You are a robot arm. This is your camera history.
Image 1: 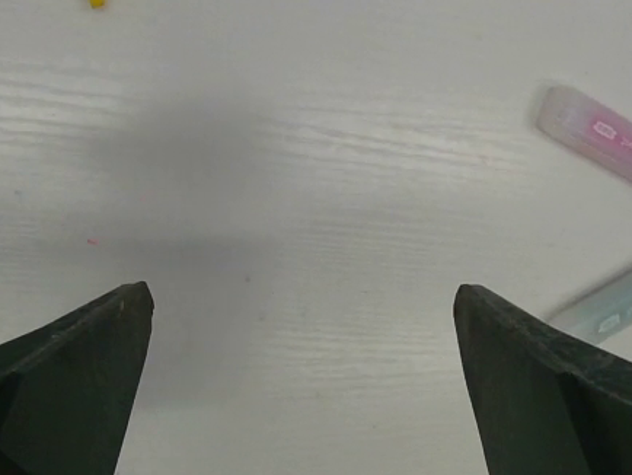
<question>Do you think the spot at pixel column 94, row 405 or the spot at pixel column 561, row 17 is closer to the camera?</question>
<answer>the spot at pixel column 94, row 405</answer>
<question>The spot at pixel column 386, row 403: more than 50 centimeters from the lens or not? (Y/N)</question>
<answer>N</answer>
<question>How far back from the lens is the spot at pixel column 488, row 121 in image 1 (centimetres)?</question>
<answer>25.5 centimeters</answer>
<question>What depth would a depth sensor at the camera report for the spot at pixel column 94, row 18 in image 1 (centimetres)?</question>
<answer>20.5 centimeters</answer>
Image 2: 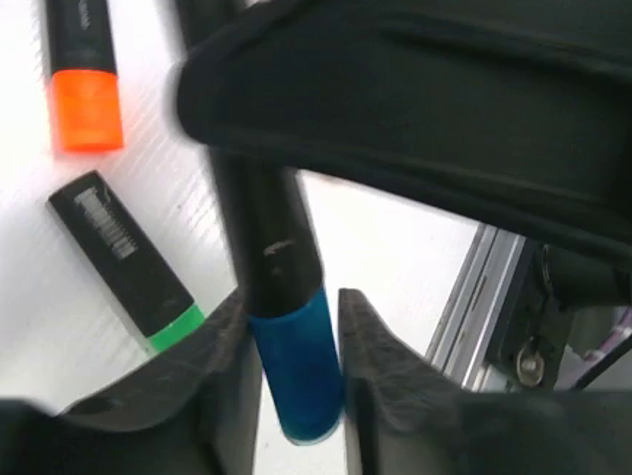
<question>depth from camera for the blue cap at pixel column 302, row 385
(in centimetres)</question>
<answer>11.4 centimeters</answer>
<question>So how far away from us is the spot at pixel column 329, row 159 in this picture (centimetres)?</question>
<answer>8.8 centimeters</answer>
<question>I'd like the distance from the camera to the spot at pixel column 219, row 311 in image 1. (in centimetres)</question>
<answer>23.3 centimeters</answer>
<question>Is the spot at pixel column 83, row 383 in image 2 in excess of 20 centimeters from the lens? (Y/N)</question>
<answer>N</answer>
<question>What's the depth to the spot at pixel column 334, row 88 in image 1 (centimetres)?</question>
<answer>23.3 centimeters</answer>
